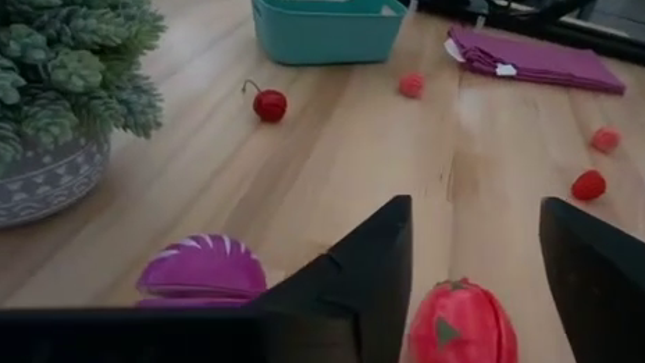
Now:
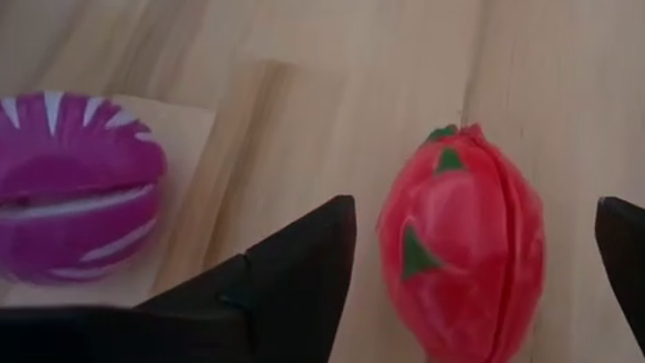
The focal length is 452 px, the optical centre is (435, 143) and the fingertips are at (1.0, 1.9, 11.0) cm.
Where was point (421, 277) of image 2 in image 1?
[449, 345]
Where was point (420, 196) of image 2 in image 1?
[444, 303]
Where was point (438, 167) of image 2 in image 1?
[452, 290]
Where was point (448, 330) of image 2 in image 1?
out of view
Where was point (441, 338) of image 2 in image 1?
out of view
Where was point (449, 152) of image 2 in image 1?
[456, 285]
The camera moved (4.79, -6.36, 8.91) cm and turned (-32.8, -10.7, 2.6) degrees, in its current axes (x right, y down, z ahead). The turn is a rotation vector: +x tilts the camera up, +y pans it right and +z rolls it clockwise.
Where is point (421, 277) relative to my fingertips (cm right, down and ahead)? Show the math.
Match in image 1: (449, 345)
Lens distortion: small
Without the rotation = (449, 345) rotated by (32.8, 10.7, -2.6) degrees = (536, 72)
Parallax in y = 72 - 277 = -205 px
Pixels from centre = 72 - 143 = -71 px
Depth = (focal length * move down - pixels from centre * move ahead) / parallax = (452 * (-6.36) - (-71) * 8.91) / (-205) = (-2874.72 - (-632.61)) / (-205) = -2242.11 / (-205) = 10.9 cm
Right of the camera = (x - centre x) * depth / focal length = (421 - 435) * 10.9 / 452 = -0.3 cm
Down from the camera = (y - centre y) * depth / focal length = (277 - 143) * 10.9 / 452 = 3.2 cm
From the fingertips = (right, down, depth) - fingertips = (-0.3, 3.2, 10.9) - (1.0, 1.9, 11.0) = (-1.3, 1.3, -0.1) cm
Is that point where the fingertips would close? maybe
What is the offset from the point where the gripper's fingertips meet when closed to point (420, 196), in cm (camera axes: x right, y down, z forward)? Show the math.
Match in image 1: (444, 303)
Lens distortion: small
Without the rotation = (444, 303) rotated by (32.8, 10.7, -2.6) degrees = (532, 33)
Parallax in y = 33 - 196 = -163 px
Pixels from centre = 33 - 143 = -110 px
Depth = (focal length * move down - pixels from centre * move ahead) / parallax = (452 * (-6.36) - (-110) * 8.91) / (-163) = (-2874.72 - (-980.1)) / (-163) = -1894.62 / (-163) = 11.6 cm
Right of the camera = (x - centre x) * depth / focal length = (420 - 435) * 11.6 / 452 = -0.4 cm
Down from the camera = (y - centre y) * depth / focal length = (196 - 143) * 11.6 / 452 = 1.4 cm
From the fingertips = (right, down, depth) - fingertips = (-0.4, 1.4, 11.6) - (1.0, 1.9, 11.0) = (-1.4, -0.5, 0.6) cm
Is that point where the fingertips would close? maybe
